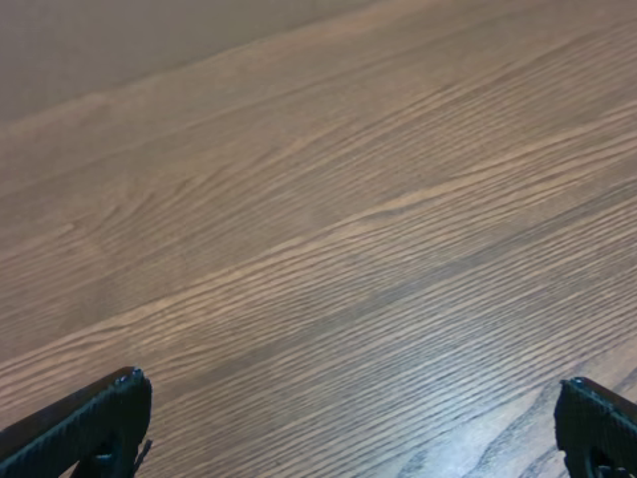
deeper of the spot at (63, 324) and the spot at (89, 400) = The spot at (63, 324)
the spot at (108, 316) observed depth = 30.1 cm
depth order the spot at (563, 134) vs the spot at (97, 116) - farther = The spot at (97, 116)
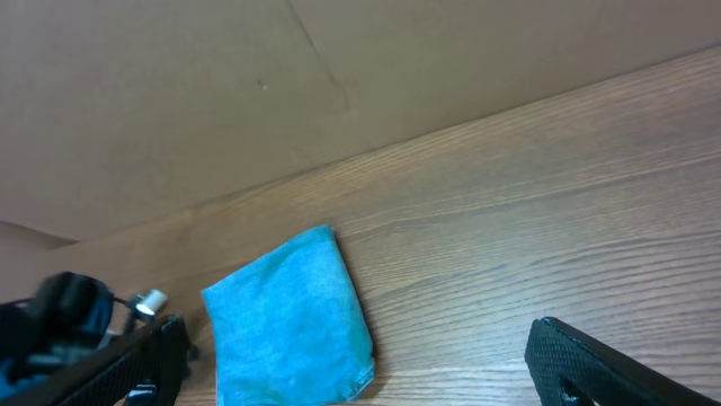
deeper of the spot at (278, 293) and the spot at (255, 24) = The spot at (278, 293)
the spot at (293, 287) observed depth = 55.5 cm
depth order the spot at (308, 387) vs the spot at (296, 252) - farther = The spot at (296, 252)
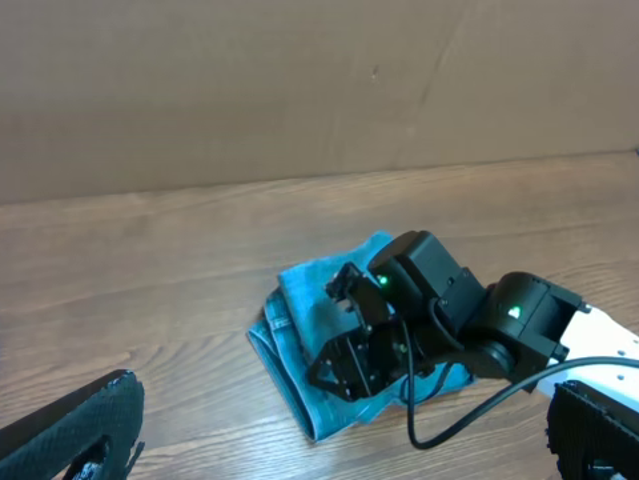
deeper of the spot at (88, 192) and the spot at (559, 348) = The spot at (88, 192)
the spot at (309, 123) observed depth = 66.0 cm
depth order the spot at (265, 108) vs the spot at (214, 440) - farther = The spot at (265, 108)
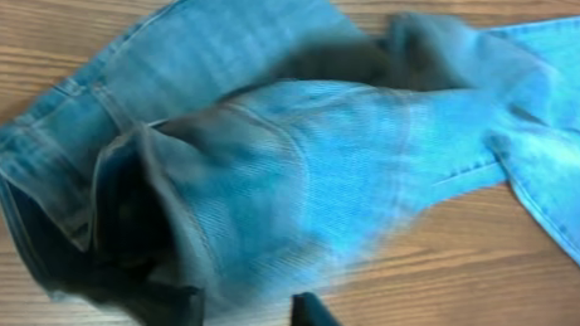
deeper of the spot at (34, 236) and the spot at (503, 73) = The spot at (503, 73)
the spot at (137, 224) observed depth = 31.6 cm
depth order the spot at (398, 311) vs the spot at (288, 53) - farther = The spot at (398, 311)
